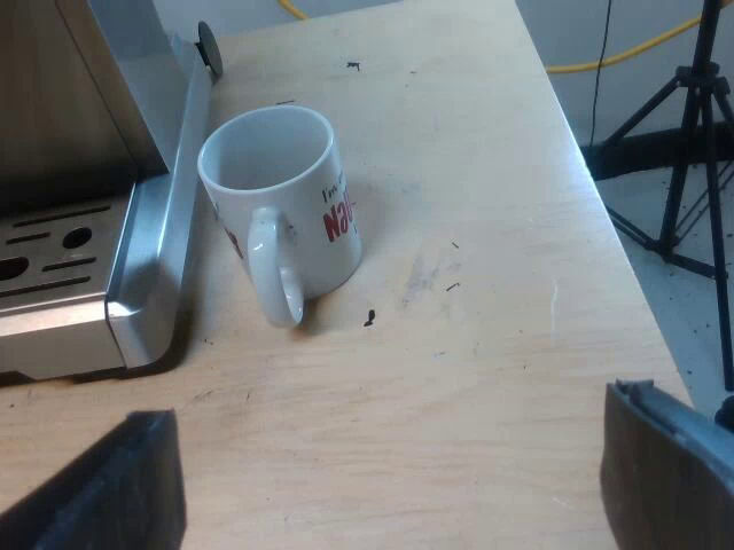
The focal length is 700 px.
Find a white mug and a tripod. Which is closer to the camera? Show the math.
White mug: at (281, 207), depth ≈ 39.2 cm
Tripod: at (677, 194), depth ≈ 128.3 cm
Compare the depths: 39.2 < 128.3
Closer: white mug
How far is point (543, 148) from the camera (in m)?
0.518
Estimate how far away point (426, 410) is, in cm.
38.4
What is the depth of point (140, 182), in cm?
47.3
